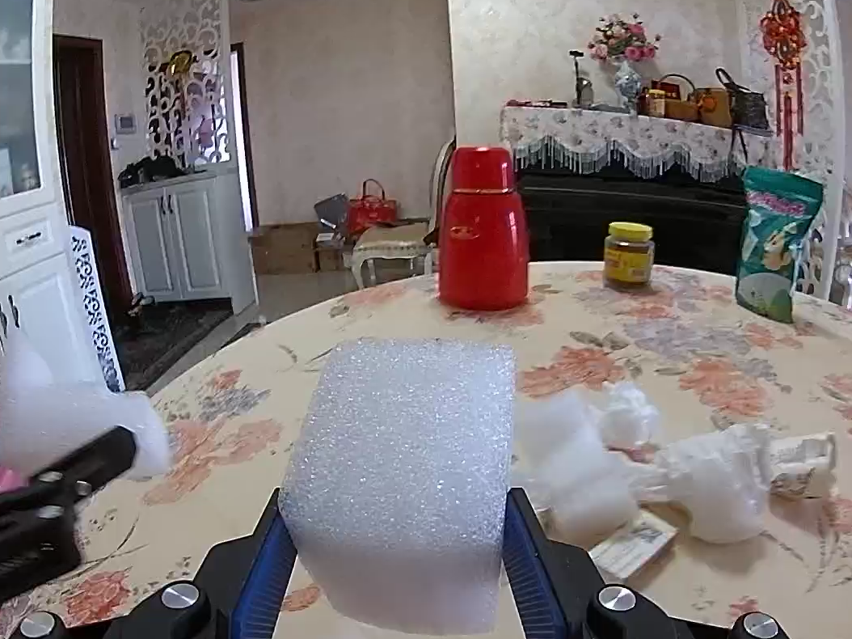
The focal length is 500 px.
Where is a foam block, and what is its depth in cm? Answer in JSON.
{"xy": [393, 497], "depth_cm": 10.7}
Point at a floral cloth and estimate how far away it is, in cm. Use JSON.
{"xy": [577, 139], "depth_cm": 214.1}
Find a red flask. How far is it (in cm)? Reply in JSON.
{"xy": [482, 223], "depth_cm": 66.6}
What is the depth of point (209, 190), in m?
2.888
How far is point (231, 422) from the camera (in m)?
0.458
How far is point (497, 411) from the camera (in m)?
0.117
